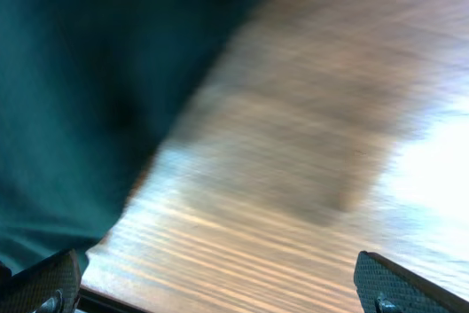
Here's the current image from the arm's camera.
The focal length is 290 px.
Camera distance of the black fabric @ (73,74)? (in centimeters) 9.5
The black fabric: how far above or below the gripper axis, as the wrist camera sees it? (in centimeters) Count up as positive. 5.7
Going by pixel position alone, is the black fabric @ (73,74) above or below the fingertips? above
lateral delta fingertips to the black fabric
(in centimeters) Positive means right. -5.0
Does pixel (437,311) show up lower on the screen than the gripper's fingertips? yes
